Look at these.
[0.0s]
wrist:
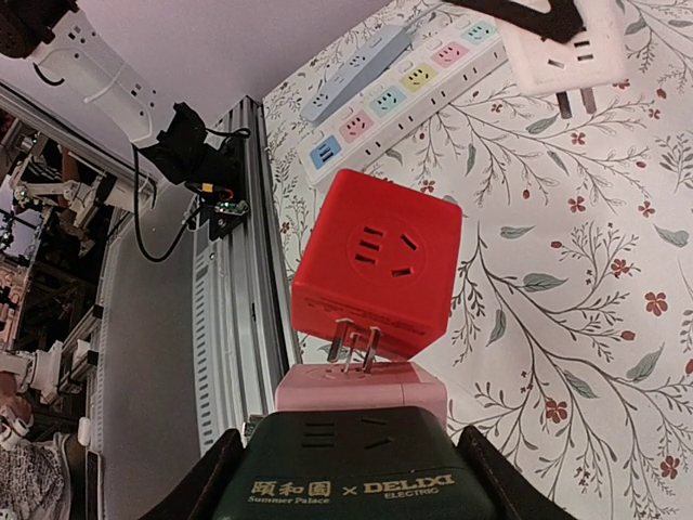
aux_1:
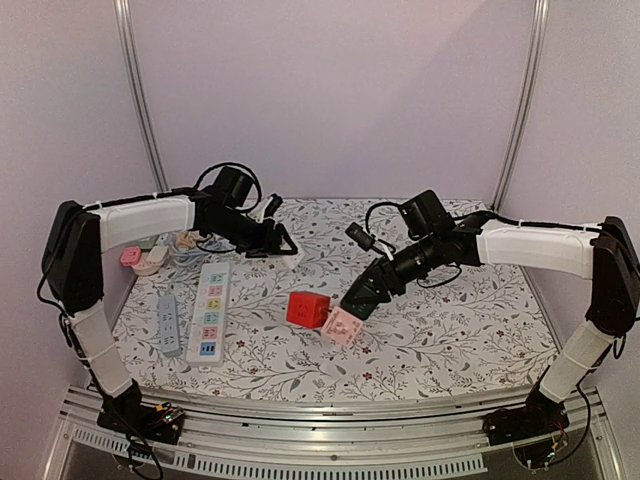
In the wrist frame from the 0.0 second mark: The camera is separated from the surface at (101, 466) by 48.2 centimeters.
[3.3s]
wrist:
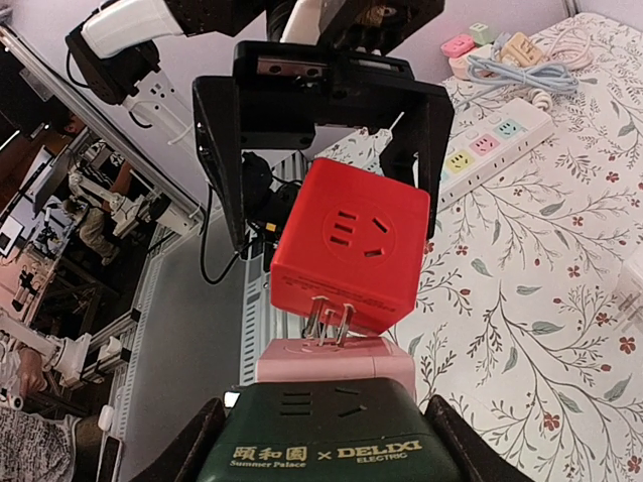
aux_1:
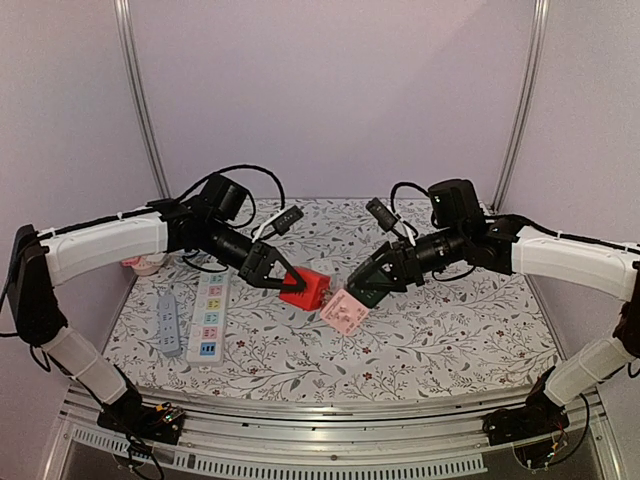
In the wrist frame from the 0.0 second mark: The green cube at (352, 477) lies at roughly 6.6 centimeters from the camera.
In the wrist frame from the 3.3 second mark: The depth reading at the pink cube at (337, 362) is 11.6 centimeters.
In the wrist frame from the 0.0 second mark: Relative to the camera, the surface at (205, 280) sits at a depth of 47.1 centimeters.
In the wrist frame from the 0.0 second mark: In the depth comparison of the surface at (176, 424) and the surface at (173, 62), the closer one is the surface at (176, 424).
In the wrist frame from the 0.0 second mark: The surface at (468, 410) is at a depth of 22.9 centimeters.
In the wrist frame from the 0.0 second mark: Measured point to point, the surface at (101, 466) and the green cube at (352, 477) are 68.6 centimeters apart.
